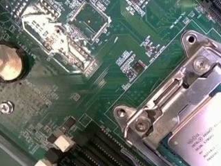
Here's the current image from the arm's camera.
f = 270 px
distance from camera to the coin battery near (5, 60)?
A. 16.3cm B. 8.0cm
A
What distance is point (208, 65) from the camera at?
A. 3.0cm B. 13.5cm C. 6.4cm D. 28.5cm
B
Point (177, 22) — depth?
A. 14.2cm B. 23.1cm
A
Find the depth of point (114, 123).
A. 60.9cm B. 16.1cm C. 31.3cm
B
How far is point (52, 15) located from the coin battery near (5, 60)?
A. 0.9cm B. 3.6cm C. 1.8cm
B
